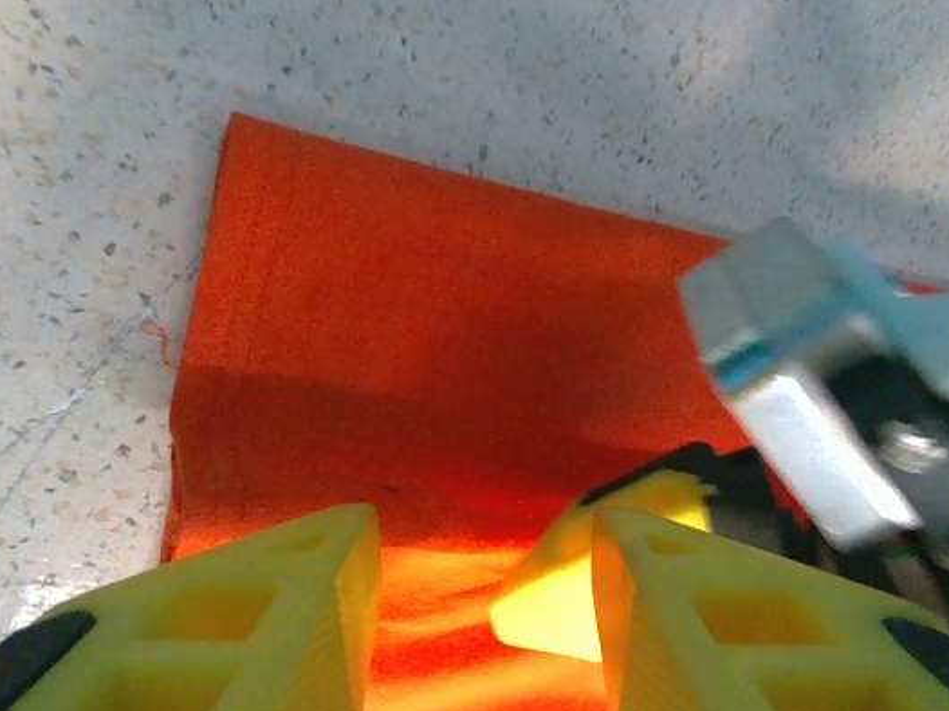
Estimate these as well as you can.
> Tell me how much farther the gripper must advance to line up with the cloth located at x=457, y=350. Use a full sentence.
Looking down the gripper's axis, the fingertips are behind the cloth located at x=457, y=350 by 11.8 cm.
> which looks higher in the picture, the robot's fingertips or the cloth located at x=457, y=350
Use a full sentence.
The cloth located at x=457, y=350 is higher in the picture.
